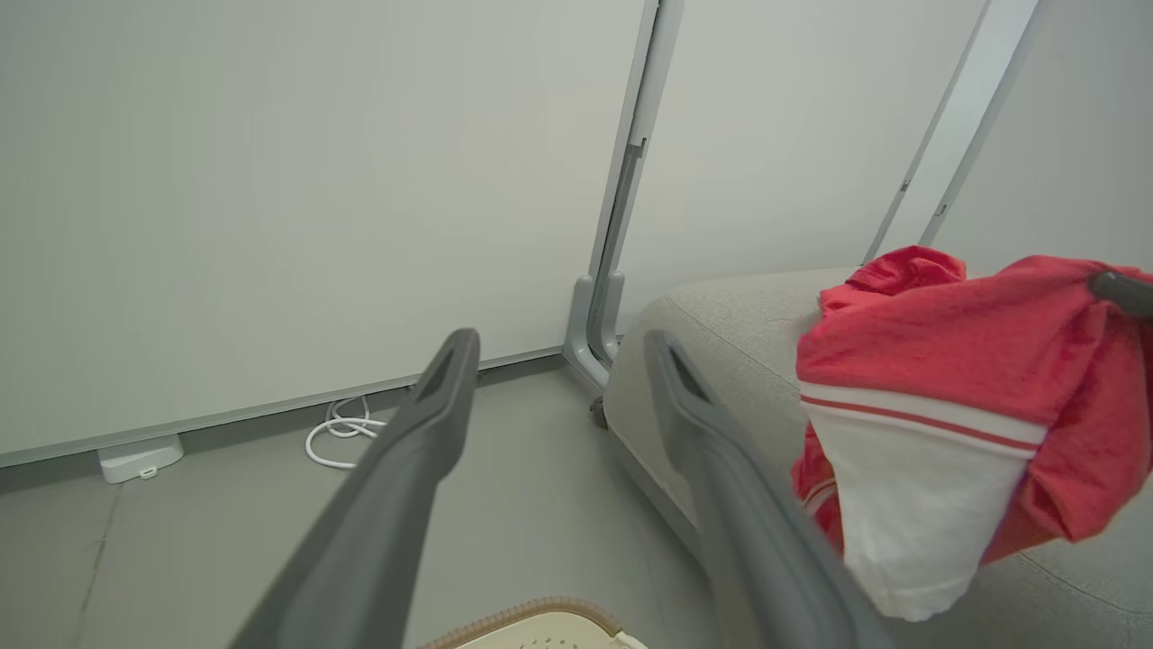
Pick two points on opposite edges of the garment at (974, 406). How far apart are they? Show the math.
Real size ≈ 14.5 cm
Endpoints: (967, 584), (980, 278)
Size in pixels = sqrt((980 - 967)^2 + (584 - 278)^2) = 306 px
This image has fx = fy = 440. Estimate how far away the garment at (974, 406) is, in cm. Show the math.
Depth = focal length * real size / size in pixels = 440 * 14.5 / 306 = 20.8 cm
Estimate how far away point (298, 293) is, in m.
0.596
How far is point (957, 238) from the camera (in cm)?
129.9
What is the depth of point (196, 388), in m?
0.581
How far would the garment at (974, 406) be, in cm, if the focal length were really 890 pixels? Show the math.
Depth = focal length * real size / size in pixels = 890 * 14.5 / 306 = 42.2 cm
